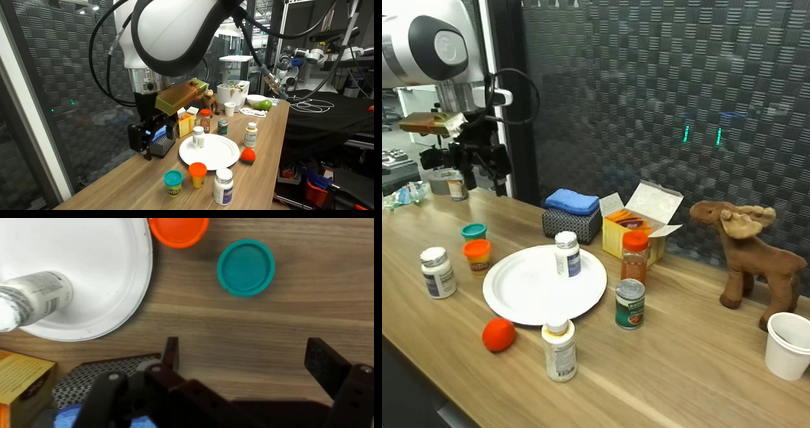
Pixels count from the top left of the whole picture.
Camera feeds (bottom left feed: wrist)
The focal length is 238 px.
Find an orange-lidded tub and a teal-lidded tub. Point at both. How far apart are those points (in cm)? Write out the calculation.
Orange-lidded tub: at (178, 220), depth ≈ 20.4 cm
Teal-lidded tub: at (245, 268), depth ≈ 21.5 cm
Difference across the image ≈ 7.1 cm
Depth difference = 21.5 − 20.4 = 1.1 cm
Distance = √(difference across the image² + depth difference²) = √(7.1² + 1.1²) = 7.2 cm
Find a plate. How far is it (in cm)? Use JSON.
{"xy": [100, 243], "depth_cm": 26.3}
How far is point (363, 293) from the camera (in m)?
0.265
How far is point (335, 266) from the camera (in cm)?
25.7
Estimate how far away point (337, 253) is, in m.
0.253
